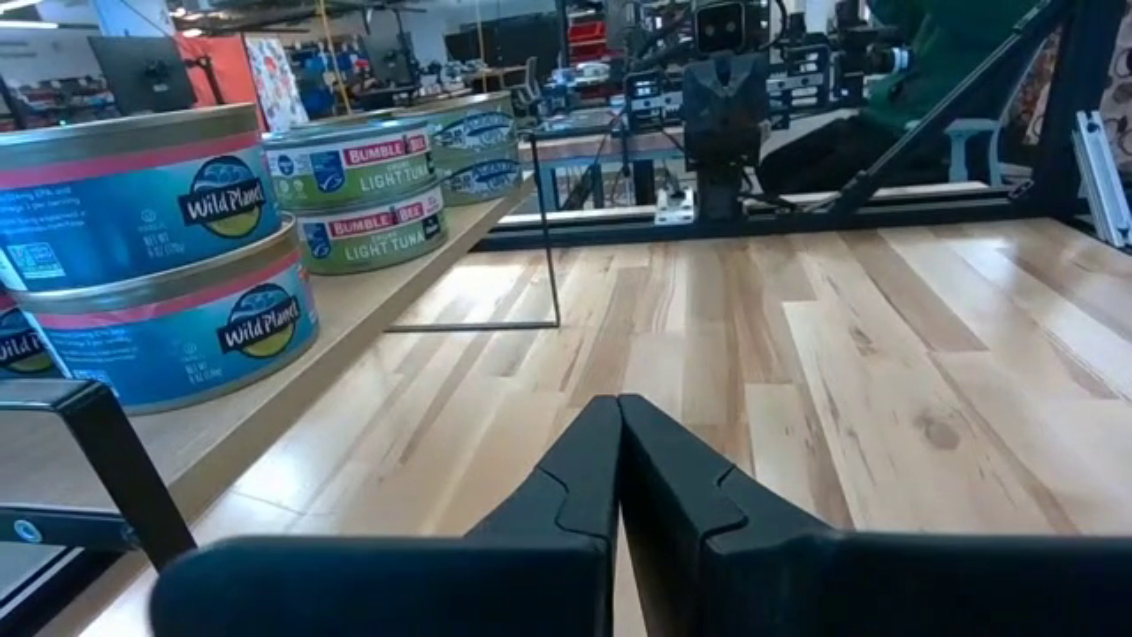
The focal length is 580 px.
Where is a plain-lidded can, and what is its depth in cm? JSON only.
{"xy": [135, 193], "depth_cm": 15.2}
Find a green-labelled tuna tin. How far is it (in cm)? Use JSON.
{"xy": [367, 237], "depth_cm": 27.6}
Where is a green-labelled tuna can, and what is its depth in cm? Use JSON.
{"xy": [481, 179], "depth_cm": 39.4}
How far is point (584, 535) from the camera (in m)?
0.058
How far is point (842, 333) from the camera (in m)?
0.462
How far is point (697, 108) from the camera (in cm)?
54.8
